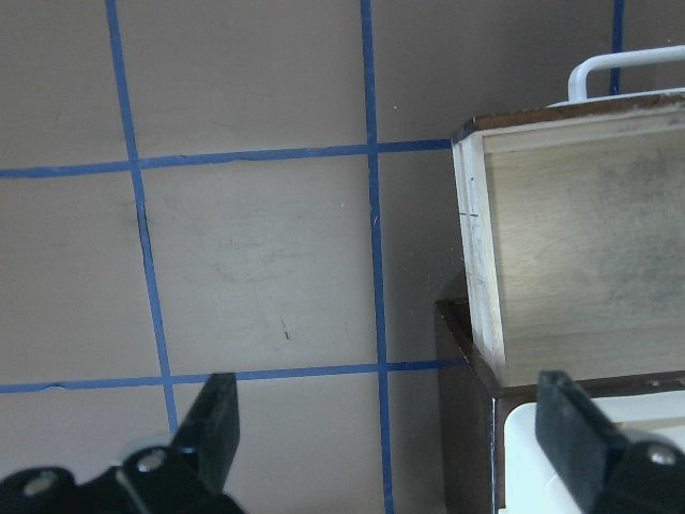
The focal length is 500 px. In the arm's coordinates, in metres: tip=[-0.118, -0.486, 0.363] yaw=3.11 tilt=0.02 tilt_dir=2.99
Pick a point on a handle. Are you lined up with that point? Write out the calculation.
Handle: at (655, 56)
Spot straight below the gripper: (362, 219)
Offset right in the picture ≈ 0.206 m
Offset up in the picture ≈ 0.132 m
Picture right, in the arm's axes = (cos(yaw), sin(yaw)) = (cos(3.11), sin(3.11)) = (-1.000, 0.032)
Picture up, in the arm's axes = (-sin(yaw), cos(yaw)) = (-0.032, -1.000)
Move = offset right × picture right + offset up × picture up = 0.206 × (-1.000, 0.032) + 0.132 × (-0.032, -1.000) = (-0.210, -0.125) m
Goal = tip + move = (-0.118, -0.486) + (-0.210, -0.125) = (-0.328, -0.611) m
Length of the move = √((-0.210)² + (-0.125)²) = 0.244 m
Lined up (within 0.02 m)? 0.244 ≥ 0.02, so no
